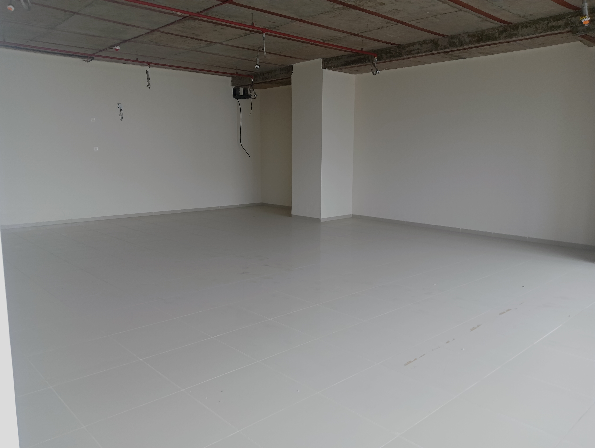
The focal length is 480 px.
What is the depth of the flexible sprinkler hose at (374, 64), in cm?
815.0
